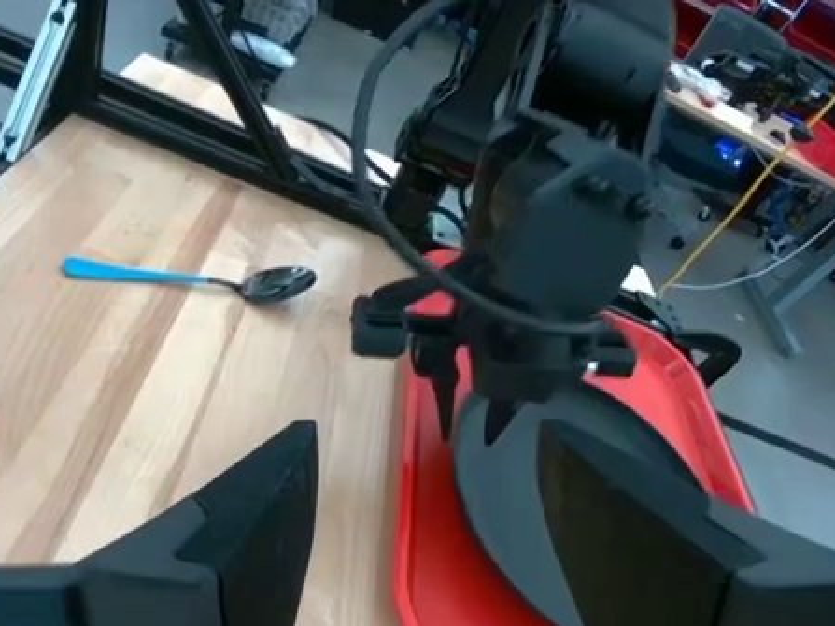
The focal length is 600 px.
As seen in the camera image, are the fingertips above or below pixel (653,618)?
In the camera image, the fingertips are above pixel (653,618).
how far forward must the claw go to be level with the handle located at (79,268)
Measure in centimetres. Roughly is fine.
About 34 cm along the axis.
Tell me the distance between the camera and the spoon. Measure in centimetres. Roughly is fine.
Estimated at 50 cm.
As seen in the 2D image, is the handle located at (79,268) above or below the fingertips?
The handle located at (79,268) appears above the fingertips in the 2D image.
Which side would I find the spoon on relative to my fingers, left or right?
Left!
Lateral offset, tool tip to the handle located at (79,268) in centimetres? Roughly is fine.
About 23 cm to the left, I think.
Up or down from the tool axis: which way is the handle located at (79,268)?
The gripper should go down.
